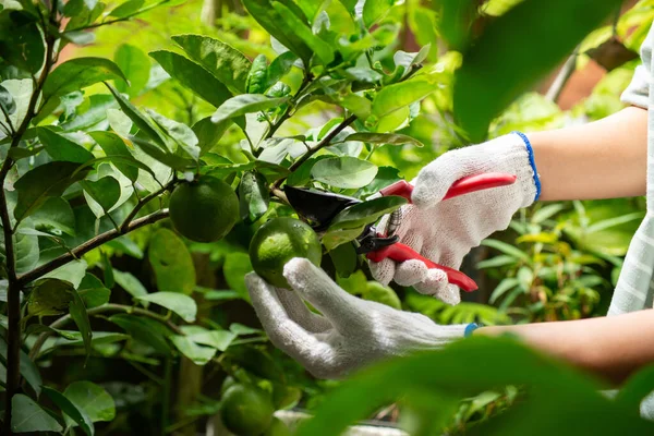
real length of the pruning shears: 191 millimeters.
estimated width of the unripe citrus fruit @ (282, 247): 54 millimeters.
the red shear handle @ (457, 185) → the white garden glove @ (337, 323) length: 210 millimeters.
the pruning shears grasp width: 63 millimeters.
